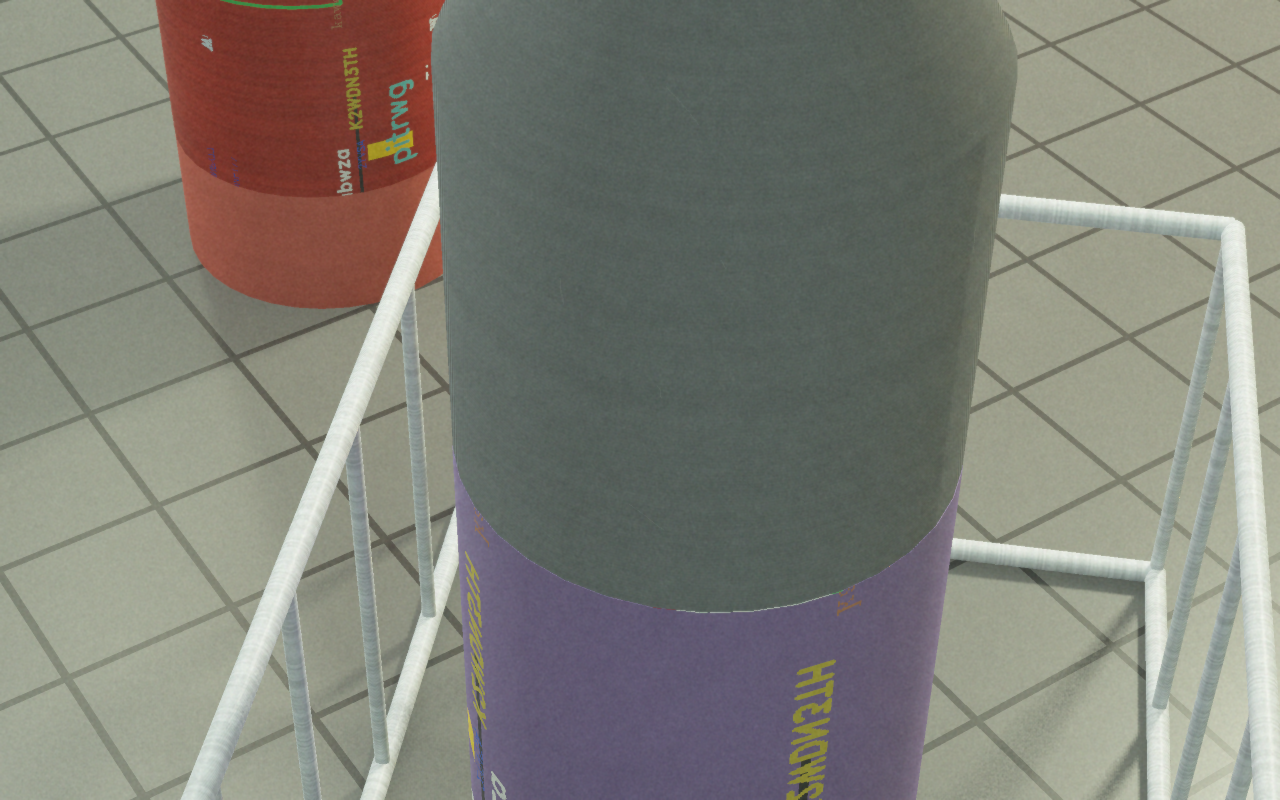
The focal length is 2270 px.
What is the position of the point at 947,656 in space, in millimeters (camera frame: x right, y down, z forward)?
(76, 64, 562)

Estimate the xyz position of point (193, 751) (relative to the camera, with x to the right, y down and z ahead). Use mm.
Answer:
(-106, 83, 536)

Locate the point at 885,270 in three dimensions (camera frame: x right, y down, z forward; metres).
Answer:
(0.035, -0.018, 0.321)

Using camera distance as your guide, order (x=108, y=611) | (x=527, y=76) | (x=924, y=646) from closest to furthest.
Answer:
(x=527, y=76), (x=924, y=646), (x=108, y=611)

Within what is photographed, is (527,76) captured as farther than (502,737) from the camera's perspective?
No

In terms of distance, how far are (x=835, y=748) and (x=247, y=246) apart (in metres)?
0.322

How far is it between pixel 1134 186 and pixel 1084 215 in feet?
0.705

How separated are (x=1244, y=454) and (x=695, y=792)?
0.138 metres

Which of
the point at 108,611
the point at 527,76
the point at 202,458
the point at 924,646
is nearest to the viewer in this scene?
the point at 527,76

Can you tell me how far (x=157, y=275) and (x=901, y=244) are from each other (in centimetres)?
39.9

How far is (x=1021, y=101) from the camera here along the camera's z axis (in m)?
0.752

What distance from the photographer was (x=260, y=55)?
1.996ft

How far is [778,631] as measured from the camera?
36.2 cm

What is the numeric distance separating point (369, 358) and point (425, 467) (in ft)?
0.222

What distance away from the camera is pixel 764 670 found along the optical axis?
36.8 cm

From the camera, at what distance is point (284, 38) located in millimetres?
604

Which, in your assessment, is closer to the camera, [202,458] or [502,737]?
[502,737]

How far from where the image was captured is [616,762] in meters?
0.385

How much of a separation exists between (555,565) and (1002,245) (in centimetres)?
35.9

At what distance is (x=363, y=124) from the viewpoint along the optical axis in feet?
2.053

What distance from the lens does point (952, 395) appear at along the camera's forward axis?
355 millimetres

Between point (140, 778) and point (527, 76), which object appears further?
point (140, 778)

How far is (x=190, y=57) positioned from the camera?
0.622m
